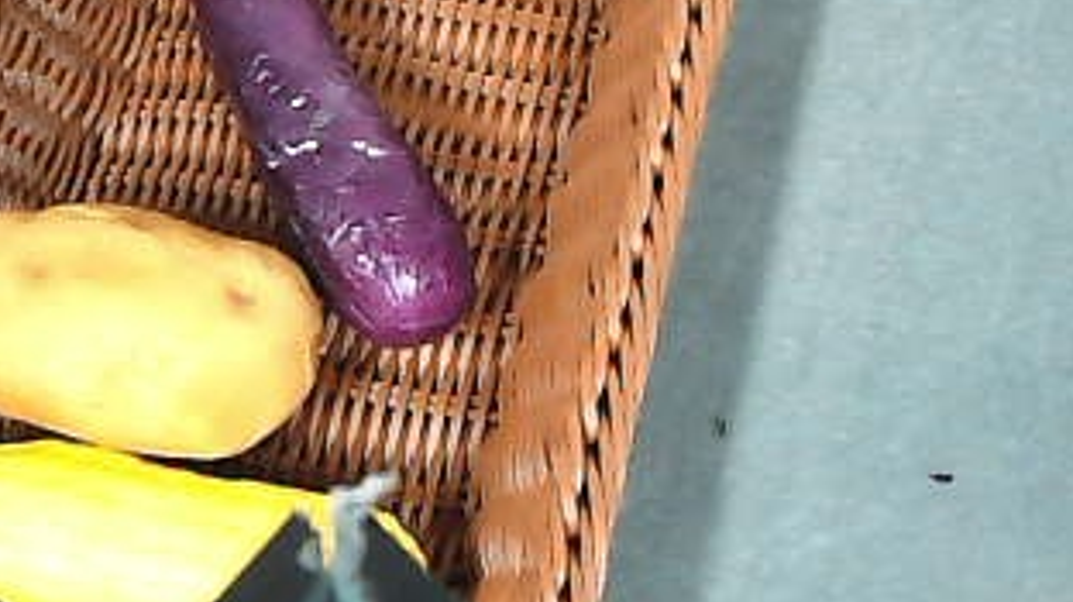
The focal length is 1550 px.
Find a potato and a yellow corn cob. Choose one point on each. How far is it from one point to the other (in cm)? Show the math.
Potato: at (128, 328), depth ≈ 34.7 cm
Yellow corn cob: at (111, 545), depth ≈ 35.1 cm
Difference across the image ≈ 4.9 cm
Depth difference = 35.1 − 34.7 = 0.4 cm
Distance = √(difference across the image² + depth difference²) = √(4.9² + 0.4²) = 4.9 cm
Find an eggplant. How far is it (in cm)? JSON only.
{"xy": [380, 235], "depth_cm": 36.4}
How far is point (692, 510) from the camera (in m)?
0.385
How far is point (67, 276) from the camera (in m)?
0.351
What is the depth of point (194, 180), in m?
0.426
